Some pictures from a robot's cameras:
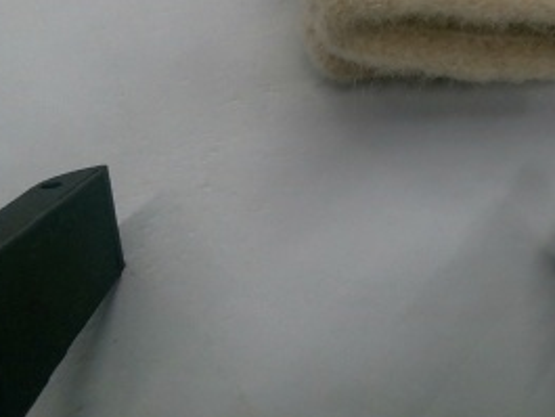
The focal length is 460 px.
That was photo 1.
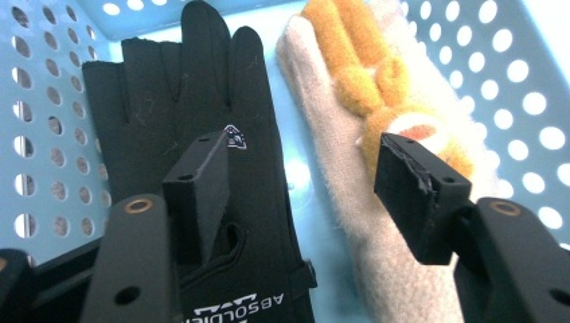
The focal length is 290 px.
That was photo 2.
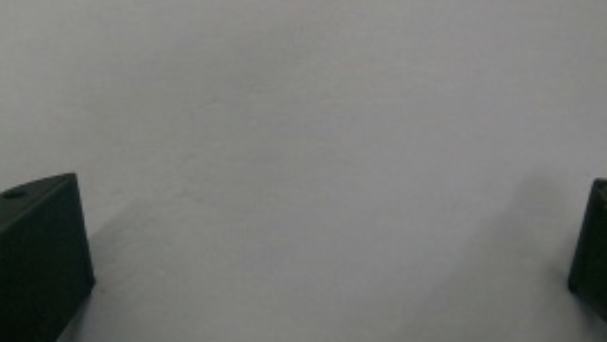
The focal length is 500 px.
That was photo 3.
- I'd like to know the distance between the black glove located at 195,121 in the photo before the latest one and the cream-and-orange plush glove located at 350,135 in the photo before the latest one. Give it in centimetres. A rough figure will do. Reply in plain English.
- Taking depth into account, the black glove located at 195,121 in the photo before the latest one and the cream-and-orange plush glove located at 350,135 in the photo before the latest one are 8 cm apart.
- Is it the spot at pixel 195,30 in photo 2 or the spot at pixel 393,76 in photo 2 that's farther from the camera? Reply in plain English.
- Of the spot at pixel 195,30 in photo 2 and the spot at pixel 393,76 in photo 2, the one sitting further away is the spot at pixel 195,30 in photo 2.
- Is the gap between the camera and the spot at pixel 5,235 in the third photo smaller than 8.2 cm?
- yep
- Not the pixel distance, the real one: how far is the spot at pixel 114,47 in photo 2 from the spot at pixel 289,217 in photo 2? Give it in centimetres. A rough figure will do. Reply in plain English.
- distance from the spot at pixel 114,47 in photo 2 to the spot at pixel 289,217 in photo 2 is roughly 16 cm
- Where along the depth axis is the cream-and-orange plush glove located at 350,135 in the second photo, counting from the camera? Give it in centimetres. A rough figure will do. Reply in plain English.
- Looking through the camera, the cream-and-orange plush glove located at 350,135 in the second photo is about 14 cm away.
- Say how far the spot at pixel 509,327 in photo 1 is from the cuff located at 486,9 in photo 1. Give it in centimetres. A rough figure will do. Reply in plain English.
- The spot at pixel 509,327 in photo 1 and the cuff located at 486,9 in photo 1 are 6 cm apart.
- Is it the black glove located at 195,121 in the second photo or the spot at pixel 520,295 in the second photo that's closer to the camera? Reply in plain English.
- The black glove located at 195,121 in the second photo and the spot at pixel 520,295 in the second photo differ in depth, and the closer of them is the spot at pixel 520,295 in the second photo.
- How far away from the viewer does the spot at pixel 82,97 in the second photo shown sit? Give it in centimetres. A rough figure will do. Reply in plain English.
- Relative to the camera, the spot at pixel 82,97 in the second photo shown sits at a depth of 15 cm.
